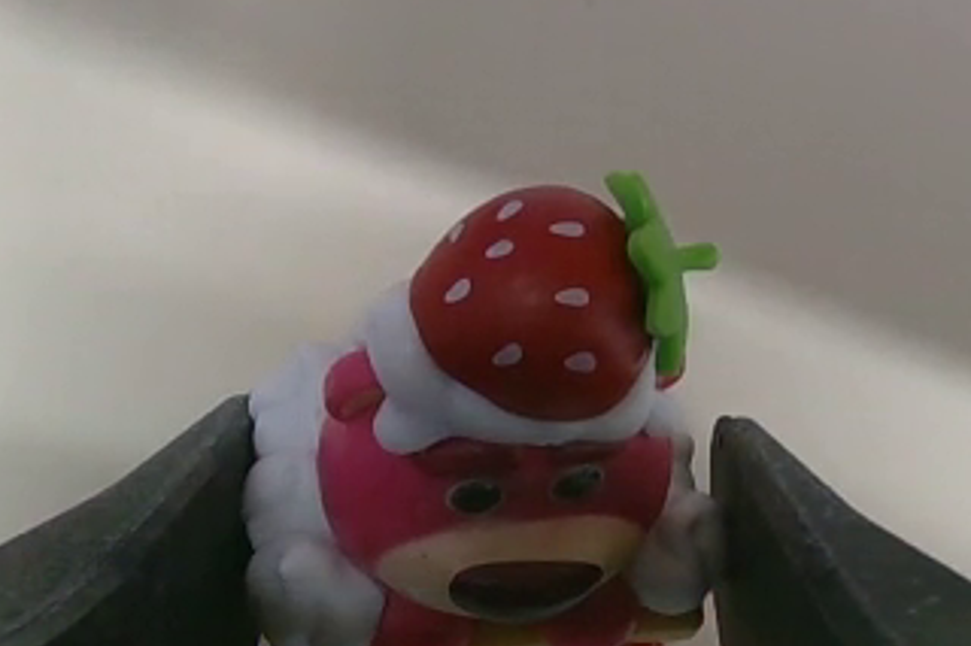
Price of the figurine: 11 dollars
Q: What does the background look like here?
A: A plain, blurry off-white and grey background
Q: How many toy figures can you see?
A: There is one toy figure.
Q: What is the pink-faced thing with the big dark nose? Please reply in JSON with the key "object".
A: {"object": "toy bear figurine"}
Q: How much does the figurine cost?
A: The figurine costs 11 dollars.
Q: Please work out how wide the strawberry cap at column 529, row 307 is. No need to be exact. Spell it out.
A: Two centimetres
